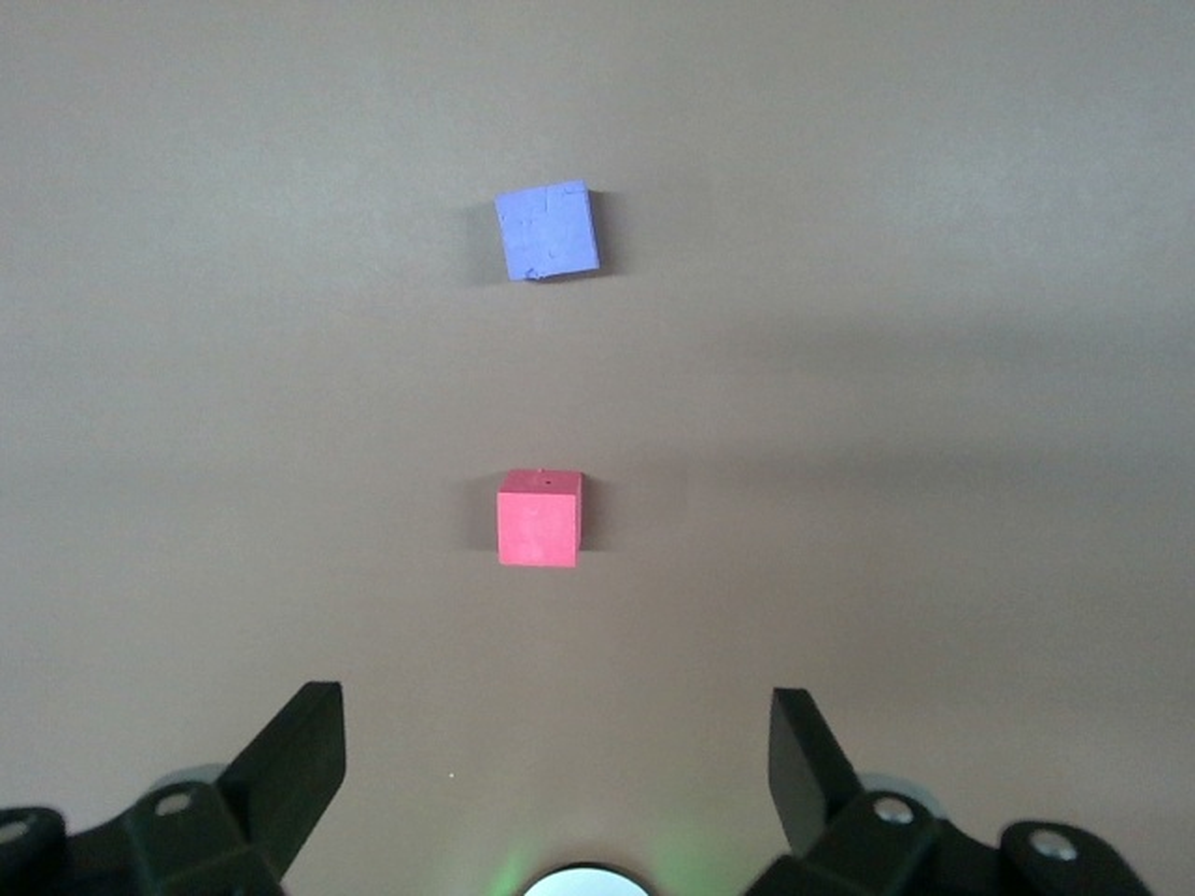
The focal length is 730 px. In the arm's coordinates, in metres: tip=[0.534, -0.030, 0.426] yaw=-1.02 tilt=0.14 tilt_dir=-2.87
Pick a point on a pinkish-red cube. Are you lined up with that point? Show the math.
Pinkish-red cube: at (538, 519)
Spot straight below the gripper: (610, 416)
Offset right in the image ≈ -0.055 m
Offset up in the image ≈ -0.070 m
Image right, in the arm's axes = (cos(yaw), sin(yaw)) = (cos(-1.02), sin(-1.02)) = (0.523, -0.852)
Image up, in the arm's axes = (-sin(yaw), cos(yaw)) = (0.852, 0.523)
Move = offset right × image right + offset up × image up = -0.055 × (0.523, -0.852) + (-0.070) × (0.852, 0.523) = (-0.088, 0.010) m
New position = tip + move = (0.534, -0.030) + (-0.088, 0.010) = (0.446, -0.020) m
Distance to move = √((-0.088)² + 0.010²) = 0.089 m
Lined up (within 0.02 m)? 0.089 ≥ 0.02, so no
